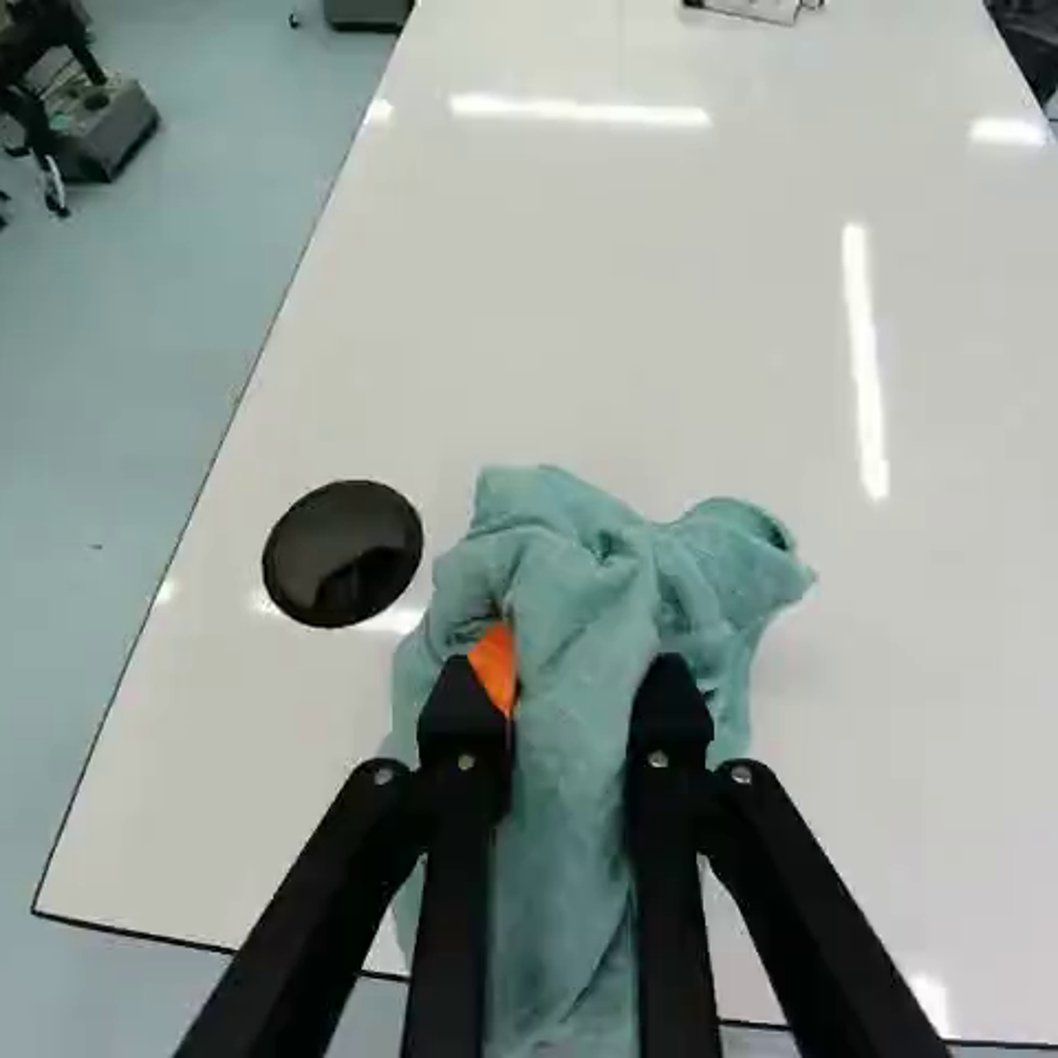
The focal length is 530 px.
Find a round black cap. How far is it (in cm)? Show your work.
Location: (342, 556)
Endpoints: (283, 613), (403, 493)
Apparent size = √((403 − 283)² + (613 − 493)²) = 170 px
Actual size ≈ 9.0 cm
Depth = focal length × actual size / apparent size = 530 × 9.0 / 170 = 28.1 cm
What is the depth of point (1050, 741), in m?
0.244
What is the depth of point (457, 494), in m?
0.307
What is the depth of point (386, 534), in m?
0.295
